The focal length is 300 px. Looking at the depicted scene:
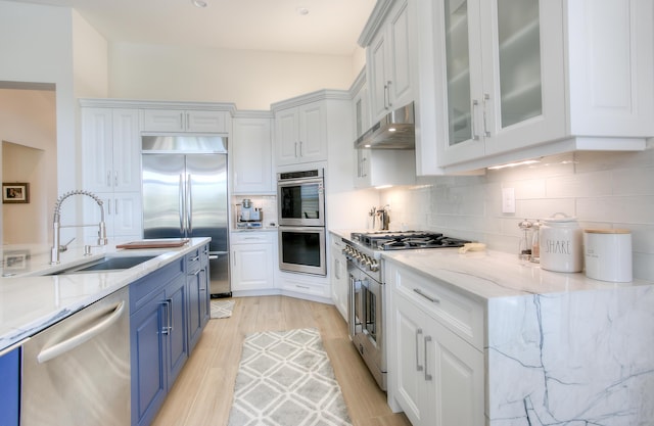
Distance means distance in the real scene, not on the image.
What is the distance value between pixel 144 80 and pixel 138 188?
1796mm

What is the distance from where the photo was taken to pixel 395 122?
1754 mm

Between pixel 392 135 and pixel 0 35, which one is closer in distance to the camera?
pixel 392 135

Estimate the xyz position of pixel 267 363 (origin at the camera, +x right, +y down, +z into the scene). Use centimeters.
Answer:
(-46, 115, 225)

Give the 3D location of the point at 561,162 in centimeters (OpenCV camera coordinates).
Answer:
(103, -22, 130)

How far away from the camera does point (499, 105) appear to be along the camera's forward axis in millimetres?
1186

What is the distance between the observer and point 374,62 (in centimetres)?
239

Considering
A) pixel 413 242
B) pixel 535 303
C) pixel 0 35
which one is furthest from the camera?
pixel 0 35

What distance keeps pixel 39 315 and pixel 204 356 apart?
1811 millimetres

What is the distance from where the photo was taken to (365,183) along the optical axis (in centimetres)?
300

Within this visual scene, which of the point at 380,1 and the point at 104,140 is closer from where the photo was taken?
the point at 380,1

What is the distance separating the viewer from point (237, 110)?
13.2 ft

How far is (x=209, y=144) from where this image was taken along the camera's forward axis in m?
3.84

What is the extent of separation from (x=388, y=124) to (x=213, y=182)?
9.02 feet

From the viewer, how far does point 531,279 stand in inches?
41.8

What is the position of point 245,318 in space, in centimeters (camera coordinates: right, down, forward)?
(-88, 114, 320)

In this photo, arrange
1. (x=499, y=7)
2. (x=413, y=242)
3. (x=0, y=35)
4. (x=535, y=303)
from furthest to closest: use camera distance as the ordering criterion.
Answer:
(x=0, y=35)
(x=413, y=242)
(x=499, y=7)
(x=535, y=303)

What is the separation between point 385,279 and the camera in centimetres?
172

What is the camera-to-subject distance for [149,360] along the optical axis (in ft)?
4.94

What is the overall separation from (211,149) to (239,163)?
1.35 feet

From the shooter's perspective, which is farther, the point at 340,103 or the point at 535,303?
the point at 340,103

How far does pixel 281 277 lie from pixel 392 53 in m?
2.97

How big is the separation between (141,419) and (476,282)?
162cm
